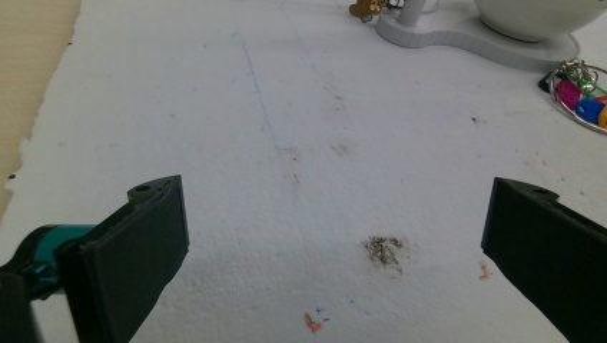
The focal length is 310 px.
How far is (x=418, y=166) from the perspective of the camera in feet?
0.693

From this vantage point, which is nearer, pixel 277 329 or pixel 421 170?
pixel 277 329

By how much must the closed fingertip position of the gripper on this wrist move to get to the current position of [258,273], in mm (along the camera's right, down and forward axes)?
(-31, 42, 35)

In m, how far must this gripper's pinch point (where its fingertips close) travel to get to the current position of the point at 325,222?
0.063

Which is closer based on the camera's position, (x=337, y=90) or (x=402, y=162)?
(x=402, y=162)

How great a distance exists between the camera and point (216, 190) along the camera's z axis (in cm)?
17.4

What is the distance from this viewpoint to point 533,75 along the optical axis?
1.067 ft

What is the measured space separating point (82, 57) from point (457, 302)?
0.293m

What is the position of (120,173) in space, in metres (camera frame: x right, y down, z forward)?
(-0.102, 0.001, 0.172)

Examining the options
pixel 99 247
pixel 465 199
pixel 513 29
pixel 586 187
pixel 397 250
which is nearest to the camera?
pixel 99 247

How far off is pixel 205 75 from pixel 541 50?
1.163ft

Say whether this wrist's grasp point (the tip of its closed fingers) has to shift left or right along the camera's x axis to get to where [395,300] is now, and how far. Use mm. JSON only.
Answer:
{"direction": "right", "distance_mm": 35}

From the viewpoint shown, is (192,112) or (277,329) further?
(192,112)

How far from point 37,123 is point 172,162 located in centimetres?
8.6

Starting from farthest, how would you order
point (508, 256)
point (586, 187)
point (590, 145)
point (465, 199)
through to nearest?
point (590, 145) > point (586, 187) > point (465, 199) > point (508, 256)

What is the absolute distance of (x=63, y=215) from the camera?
0.152 metres

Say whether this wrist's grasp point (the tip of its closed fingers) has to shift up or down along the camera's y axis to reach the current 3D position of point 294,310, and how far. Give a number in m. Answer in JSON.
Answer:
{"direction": "down", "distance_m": 0.056}

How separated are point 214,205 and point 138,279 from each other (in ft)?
0.345

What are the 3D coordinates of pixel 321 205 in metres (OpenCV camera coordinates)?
(0.010, 0.019, 0.179)

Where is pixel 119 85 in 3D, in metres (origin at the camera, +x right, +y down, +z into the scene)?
(-0.129, -0.061, 0.216)

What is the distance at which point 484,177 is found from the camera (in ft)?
0.705

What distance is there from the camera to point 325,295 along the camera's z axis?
147 mm

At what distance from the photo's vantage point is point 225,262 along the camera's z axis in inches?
5.90

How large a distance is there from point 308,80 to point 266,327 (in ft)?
0.613

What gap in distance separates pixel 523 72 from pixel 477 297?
279 mm

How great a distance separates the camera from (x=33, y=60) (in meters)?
0.243

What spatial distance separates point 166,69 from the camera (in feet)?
0.769
